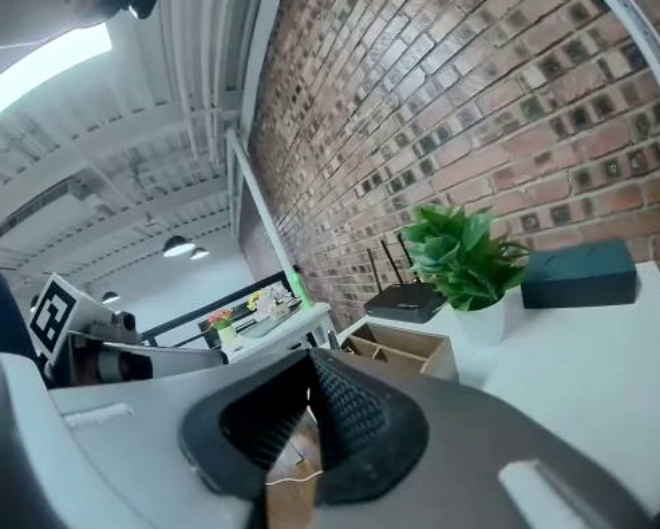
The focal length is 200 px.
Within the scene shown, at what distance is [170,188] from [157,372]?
3.727 m

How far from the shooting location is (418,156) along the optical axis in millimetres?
563

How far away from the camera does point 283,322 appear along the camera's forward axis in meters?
1.041

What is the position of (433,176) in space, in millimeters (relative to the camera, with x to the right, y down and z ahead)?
(319, -267, 556)

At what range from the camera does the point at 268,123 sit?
1245 mm

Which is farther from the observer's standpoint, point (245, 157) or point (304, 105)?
point (245, 157)

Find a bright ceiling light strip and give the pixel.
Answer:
(55, 66)

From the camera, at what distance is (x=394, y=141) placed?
604mm

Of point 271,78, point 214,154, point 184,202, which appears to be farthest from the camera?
point 184,202

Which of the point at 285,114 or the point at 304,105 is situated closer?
the point at 304,105

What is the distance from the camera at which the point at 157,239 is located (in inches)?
137.26

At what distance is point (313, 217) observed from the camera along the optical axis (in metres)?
1.301

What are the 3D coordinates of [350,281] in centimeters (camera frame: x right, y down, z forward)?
(12.6, 10.9, 125.8)

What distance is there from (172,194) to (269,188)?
7.561 feet

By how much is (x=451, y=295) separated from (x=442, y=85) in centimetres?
53.6

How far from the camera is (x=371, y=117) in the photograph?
621 millimetres

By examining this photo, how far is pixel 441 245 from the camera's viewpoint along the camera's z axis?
0.303 m

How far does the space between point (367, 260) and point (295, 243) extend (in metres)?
0.938
